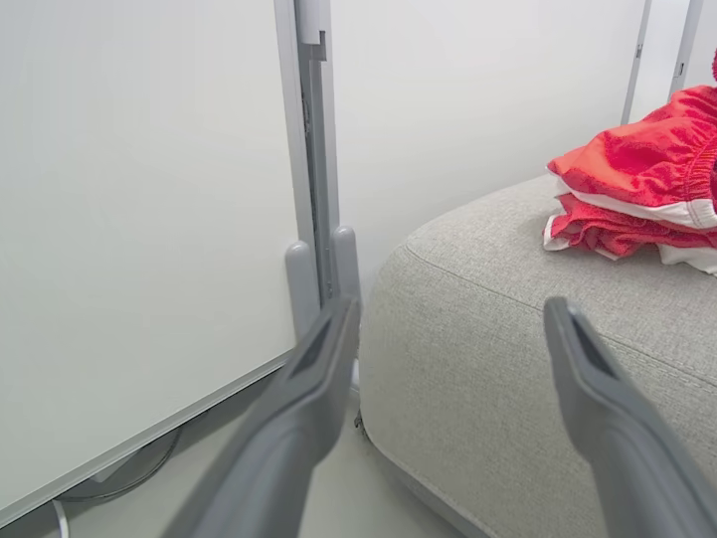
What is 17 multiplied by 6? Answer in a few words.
It is 102.
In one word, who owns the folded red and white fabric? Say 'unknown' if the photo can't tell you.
Unknown
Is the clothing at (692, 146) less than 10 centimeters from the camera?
No.
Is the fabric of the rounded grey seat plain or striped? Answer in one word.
Plain
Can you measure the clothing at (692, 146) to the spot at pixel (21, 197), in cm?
54.7 centimeters.
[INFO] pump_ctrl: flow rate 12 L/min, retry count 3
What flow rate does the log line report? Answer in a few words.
12 L/min
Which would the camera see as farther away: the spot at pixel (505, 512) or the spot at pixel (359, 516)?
The spot at pixel (359, 516).
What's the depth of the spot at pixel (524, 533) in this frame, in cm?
37.4 centimeters.
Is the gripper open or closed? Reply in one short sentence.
The gripper is open.
